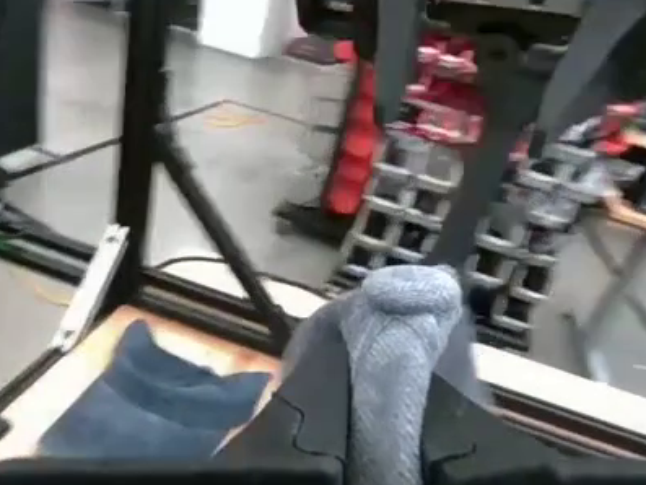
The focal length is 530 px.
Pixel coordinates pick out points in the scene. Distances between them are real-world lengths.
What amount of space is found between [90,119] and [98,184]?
1036 millimetres

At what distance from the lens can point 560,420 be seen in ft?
2.11

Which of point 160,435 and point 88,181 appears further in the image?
point 88,181

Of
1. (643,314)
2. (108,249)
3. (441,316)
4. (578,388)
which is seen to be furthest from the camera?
(643,314)

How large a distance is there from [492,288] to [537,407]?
163.6 centimetres

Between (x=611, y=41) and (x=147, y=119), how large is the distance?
18.80 inches

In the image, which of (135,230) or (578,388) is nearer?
(135,230)

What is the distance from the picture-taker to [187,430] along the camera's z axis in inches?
18.36

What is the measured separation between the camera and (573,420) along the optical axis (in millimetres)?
645

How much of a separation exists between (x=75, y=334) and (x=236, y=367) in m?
0.18

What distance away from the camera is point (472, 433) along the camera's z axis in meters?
0.06

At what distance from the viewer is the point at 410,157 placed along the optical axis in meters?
2.19

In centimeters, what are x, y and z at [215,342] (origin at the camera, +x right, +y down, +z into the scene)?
(-13.2, 12.3, 63.3)

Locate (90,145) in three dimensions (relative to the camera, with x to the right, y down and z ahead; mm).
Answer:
(-1469, -608, 3254)

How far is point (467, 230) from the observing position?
0.41 meters

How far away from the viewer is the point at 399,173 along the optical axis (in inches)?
86.20

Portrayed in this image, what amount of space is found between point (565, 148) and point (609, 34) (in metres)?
1.96

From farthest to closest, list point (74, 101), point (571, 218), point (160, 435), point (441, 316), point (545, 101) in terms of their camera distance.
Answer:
point (74, 101), point (571, 218), point (160, 435), point (545, 101), point (441, 316)

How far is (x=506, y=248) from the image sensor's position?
2133 millimetres

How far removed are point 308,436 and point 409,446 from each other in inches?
0.51

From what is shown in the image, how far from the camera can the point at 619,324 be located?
2.88 m

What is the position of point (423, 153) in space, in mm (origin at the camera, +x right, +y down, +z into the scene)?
(403, -355, 2156)

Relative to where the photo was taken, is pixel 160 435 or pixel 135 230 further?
pixel 135 230
